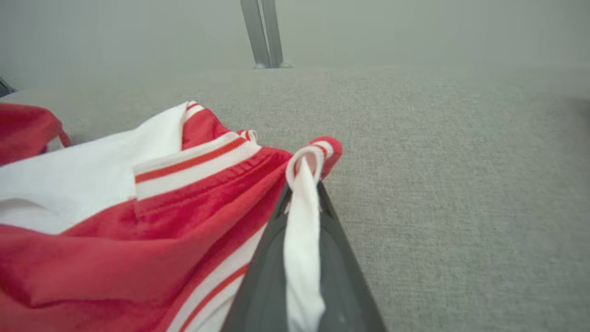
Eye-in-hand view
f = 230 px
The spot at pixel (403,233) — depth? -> 13.0 cm.
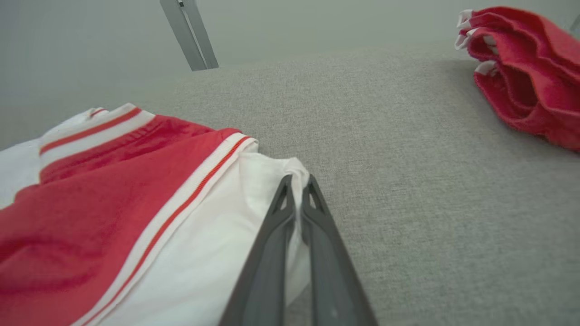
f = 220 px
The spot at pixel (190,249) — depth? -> 11.8 cm.
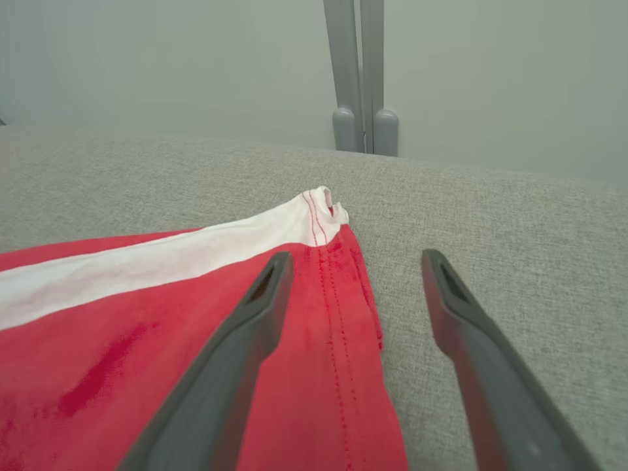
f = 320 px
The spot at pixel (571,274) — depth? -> 16.1 cm.
